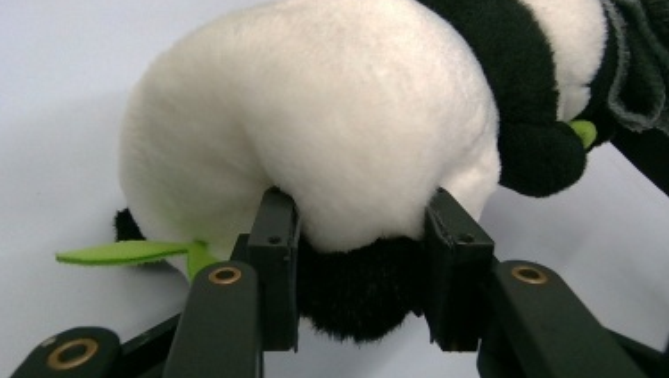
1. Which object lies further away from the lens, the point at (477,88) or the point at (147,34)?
the point at (147,34)
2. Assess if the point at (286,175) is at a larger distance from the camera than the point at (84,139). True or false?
false
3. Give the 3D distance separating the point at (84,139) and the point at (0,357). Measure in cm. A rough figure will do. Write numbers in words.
ten centimetres
